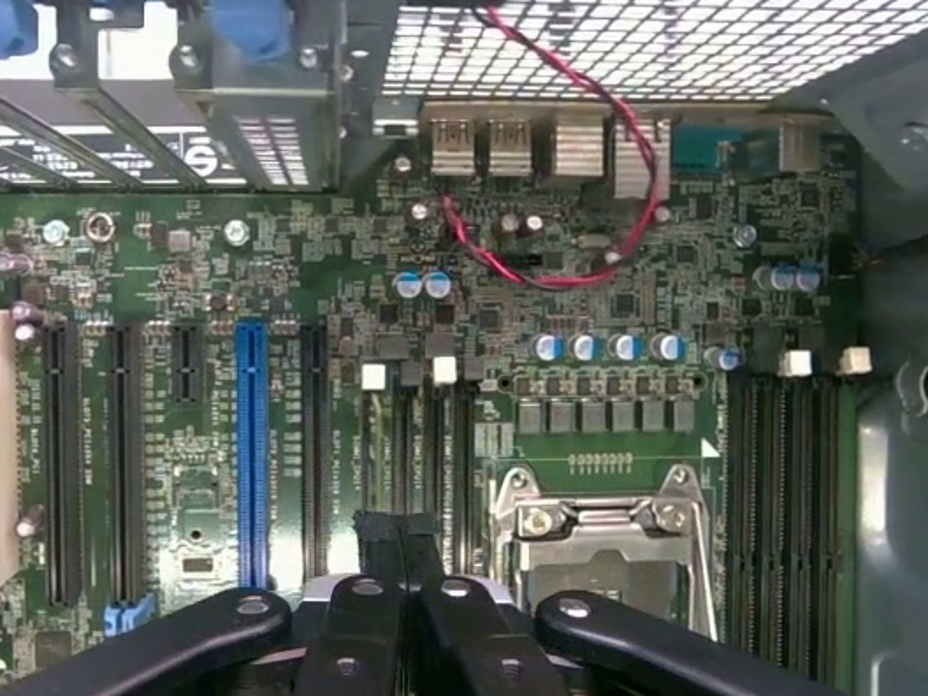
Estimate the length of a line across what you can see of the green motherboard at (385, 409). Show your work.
Physical size ≈ 28.1 cm
Edge pixels: (17, 411), (850, 408)
Size in the image = √((850 − 17)² + (411 − 408)²) = 833 px
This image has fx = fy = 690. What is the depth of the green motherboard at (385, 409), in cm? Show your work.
Distance from the camera = focal length × physical size ÷ size in the image = 690 × 28.1 ÷ 833 = 23.3 cm
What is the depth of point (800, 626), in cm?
23.5
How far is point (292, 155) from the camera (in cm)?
17.1
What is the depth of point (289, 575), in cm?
23.0
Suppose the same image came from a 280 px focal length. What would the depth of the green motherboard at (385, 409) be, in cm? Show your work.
Distance from the camera = focal length × physical size ÷ size in the image = 280 × 28.1 ÷ 833 = 9.4 cm
